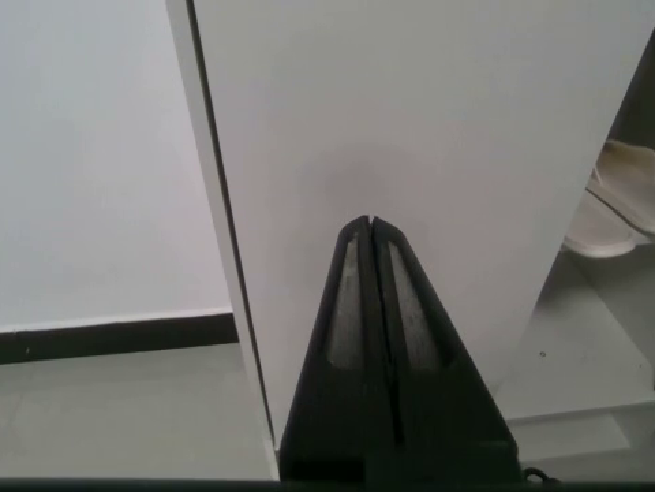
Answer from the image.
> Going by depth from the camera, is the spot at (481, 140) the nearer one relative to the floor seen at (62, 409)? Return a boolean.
True
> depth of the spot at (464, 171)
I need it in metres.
0.241
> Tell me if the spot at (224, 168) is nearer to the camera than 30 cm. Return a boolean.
True
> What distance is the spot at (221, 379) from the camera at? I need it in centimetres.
65.9
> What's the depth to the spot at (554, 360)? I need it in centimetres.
52.8
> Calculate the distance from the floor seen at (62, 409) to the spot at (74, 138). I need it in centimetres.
38.7
